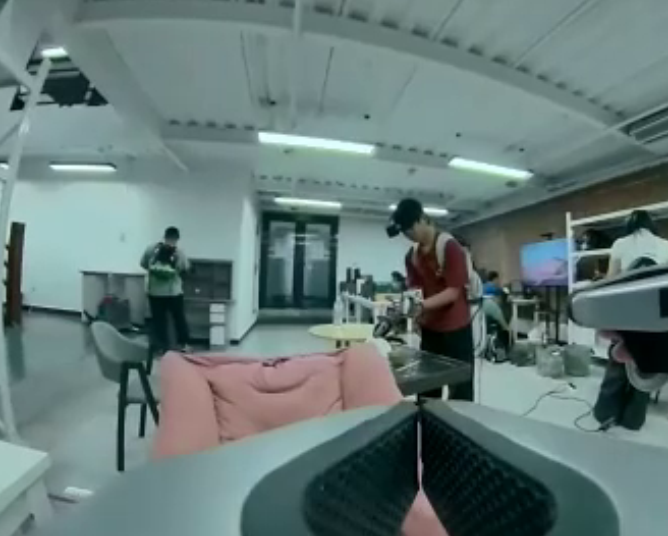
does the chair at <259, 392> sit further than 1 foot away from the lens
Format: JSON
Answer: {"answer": true}
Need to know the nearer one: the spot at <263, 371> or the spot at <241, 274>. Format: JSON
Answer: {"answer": "spot at <263, 371>"}
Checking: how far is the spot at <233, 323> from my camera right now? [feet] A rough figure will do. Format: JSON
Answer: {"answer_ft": 17}
